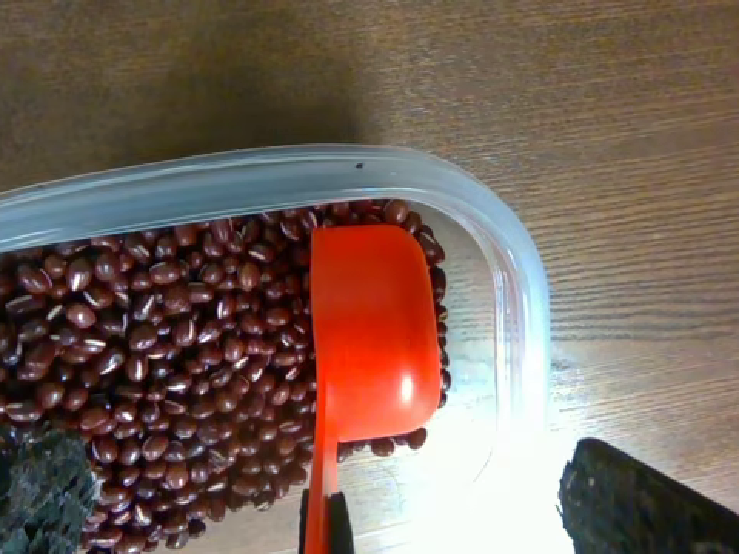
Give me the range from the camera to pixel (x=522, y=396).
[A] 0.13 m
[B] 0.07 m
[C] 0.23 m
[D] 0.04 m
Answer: [A] 0.13 m
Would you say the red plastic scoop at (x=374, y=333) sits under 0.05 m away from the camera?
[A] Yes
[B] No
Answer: [B] No
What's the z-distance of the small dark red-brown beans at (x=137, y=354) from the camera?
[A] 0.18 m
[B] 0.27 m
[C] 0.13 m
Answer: [C] 0.13 m
